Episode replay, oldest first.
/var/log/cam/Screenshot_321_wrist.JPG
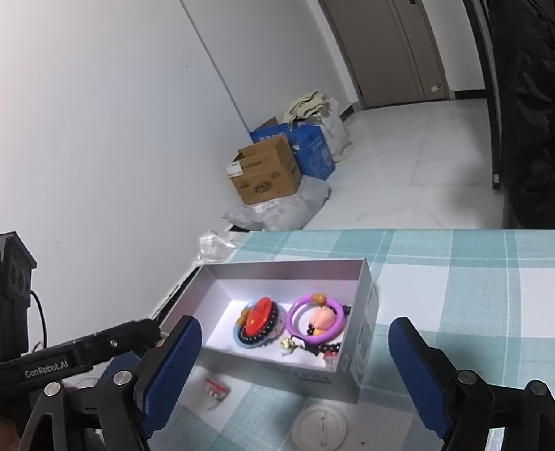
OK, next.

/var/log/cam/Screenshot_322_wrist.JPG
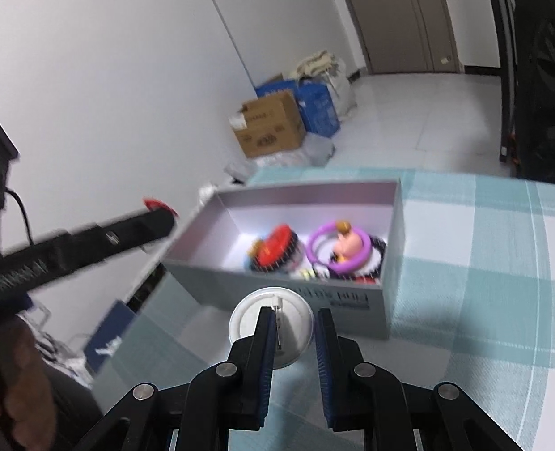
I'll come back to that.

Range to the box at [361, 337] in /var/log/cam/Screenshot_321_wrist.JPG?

I'd estimate 180 millimeters.

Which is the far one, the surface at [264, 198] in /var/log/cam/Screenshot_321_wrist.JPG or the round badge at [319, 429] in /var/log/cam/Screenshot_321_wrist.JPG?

The surface at [264, 198] in /var/log/cam/Screenshot_321_wrist.JPG.

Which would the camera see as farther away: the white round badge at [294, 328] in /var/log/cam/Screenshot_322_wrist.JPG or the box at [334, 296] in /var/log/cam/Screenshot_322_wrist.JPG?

The box, I'd say.

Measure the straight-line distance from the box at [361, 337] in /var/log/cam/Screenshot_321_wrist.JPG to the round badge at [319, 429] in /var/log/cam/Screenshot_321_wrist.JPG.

I'd say 78 millimeters.

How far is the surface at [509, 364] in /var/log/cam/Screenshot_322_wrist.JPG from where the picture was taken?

Around 107 millimeters.

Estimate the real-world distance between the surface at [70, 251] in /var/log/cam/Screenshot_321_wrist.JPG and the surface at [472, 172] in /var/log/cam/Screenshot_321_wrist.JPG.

That's roughly 1621 millimeters.

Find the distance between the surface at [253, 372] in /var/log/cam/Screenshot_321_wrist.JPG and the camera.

Roughly 192 millimeters from the viewpoint.

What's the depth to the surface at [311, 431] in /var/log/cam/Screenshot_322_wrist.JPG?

133 millimeters or so.

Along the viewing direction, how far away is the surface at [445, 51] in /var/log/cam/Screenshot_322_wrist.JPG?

It's about 1617 millimeters away.

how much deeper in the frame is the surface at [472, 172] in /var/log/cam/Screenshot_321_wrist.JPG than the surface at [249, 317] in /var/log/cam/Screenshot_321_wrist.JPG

Around 715 millimeters, I think.

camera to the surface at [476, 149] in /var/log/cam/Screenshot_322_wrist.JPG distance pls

Looks like 909 millimeters.

